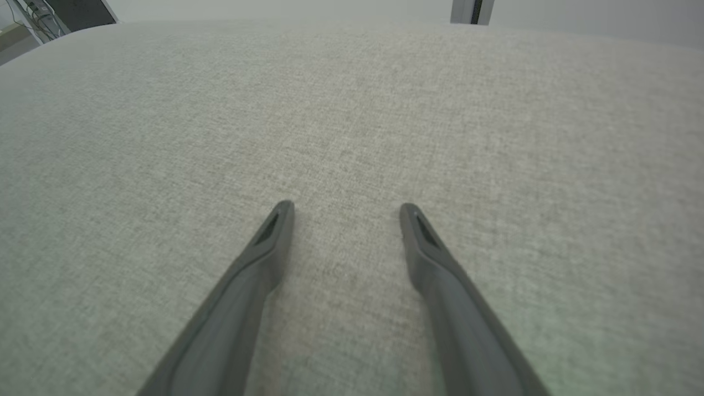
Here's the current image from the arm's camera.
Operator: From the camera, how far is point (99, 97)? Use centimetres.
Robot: It's 18.7 cm away.
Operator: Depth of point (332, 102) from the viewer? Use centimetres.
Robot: Estimated at 14.7 cm.
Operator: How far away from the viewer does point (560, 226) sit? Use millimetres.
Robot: The depth is 90 mm.
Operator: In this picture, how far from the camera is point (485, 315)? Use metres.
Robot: 0.064 m or so.
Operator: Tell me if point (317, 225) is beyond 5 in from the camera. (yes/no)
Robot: no
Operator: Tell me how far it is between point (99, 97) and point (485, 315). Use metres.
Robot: ~0.268 m
